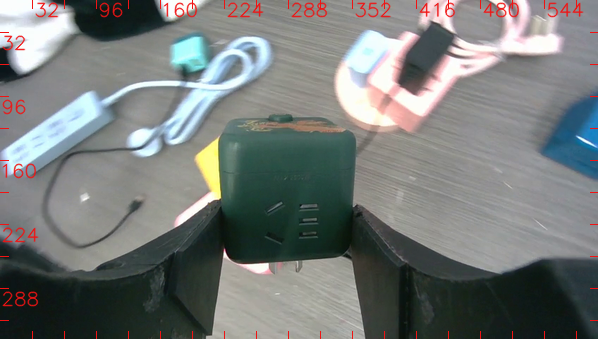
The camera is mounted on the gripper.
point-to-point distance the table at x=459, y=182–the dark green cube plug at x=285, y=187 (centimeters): 28
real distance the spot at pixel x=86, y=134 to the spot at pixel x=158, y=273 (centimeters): 46
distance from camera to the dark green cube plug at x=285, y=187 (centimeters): 12
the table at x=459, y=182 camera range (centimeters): 33
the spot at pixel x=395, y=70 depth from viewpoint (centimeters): 27
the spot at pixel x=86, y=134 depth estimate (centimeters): 44
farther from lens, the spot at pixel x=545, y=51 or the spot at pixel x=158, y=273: spot at pixel x=545, y=51
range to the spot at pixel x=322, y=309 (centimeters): 34
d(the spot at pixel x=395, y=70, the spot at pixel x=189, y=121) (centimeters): 26
